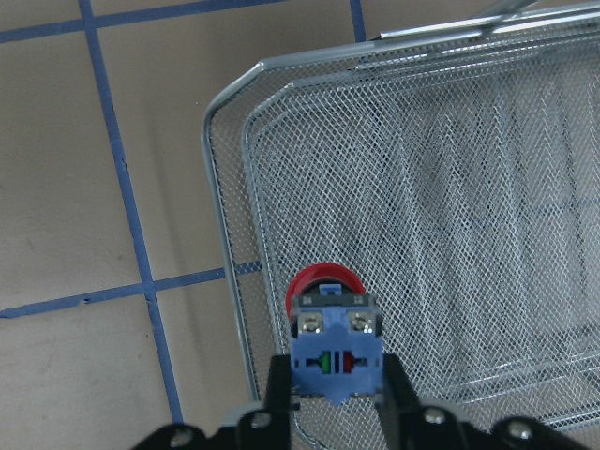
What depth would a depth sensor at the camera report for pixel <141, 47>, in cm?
38.6
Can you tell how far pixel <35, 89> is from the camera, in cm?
38.0
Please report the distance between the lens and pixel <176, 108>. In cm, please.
39.3
